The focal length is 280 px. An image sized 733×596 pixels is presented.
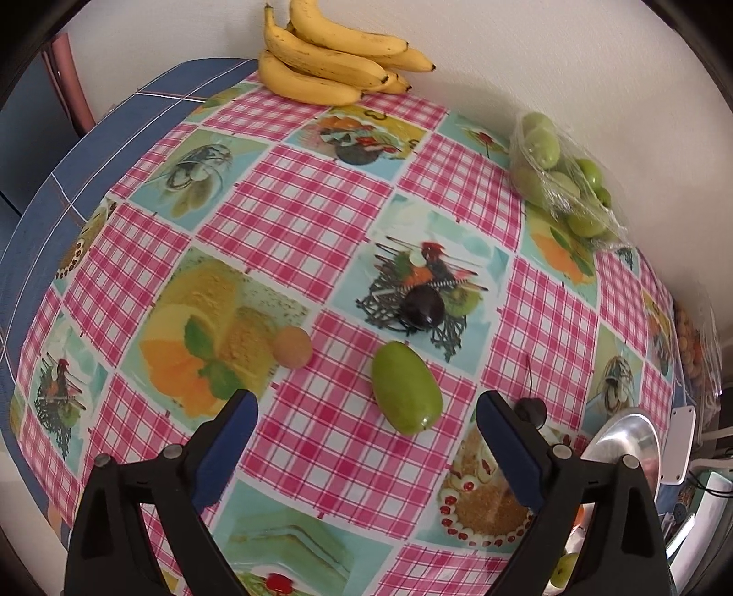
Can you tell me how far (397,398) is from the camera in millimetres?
149

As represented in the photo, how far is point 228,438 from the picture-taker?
7.9 cm

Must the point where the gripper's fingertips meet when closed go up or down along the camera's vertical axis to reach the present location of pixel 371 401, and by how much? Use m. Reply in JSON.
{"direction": "down", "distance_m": 0.020}

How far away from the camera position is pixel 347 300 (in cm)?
19.4

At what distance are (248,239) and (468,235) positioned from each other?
0.181 m

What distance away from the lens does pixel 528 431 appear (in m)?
0.076

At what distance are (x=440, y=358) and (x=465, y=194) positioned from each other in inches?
6.26

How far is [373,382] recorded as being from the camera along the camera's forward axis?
6.22 inches

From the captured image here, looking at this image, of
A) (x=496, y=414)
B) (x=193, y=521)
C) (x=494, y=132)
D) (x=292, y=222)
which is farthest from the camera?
(x=494, y=132)

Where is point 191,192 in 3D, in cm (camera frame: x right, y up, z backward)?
(-16.1, 11.3, -20.5)

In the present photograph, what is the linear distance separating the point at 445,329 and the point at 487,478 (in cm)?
11.7

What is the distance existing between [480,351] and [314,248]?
14.5 centimetres

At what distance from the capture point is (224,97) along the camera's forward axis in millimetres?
258

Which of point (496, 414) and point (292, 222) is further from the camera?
point (292, 222)

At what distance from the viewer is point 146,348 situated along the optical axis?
16.1cm

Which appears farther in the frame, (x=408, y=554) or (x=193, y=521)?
(x=408, y=554)

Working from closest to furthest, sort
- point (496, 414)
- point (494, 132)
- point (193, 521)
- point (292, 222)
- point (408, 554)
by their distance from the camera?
point (193, 521) → point (496, 414) → point (408, 554) → point (292, 222) → point (494, 132)

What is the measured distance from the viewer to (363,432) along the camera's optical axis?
0.168 m

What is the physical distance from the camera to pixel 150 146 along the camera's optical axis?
221mm

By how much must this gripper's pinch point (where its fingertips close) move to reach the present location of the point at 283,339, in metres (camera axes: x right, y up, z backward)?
(-0.048, 0.020, -0.030)

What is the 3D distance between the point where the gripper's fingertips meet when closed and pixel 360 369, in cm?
5.0

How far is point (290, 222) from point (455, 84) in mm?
298

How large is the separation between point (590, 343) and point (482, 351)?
0.137 meters

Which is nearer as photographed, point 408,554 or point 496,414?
point 496,414

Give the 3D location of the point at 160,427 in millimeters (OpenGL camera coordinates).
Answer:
(-143, -78, -146)

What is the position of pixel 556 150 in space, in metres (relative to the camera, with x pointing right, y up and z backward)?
(0.198, 0.171, -0.203)

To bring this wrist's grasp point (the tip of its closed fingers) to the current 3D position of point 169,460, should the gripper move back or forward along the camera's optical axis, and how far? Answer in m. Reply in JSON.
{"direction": "back", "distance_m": 0.073}
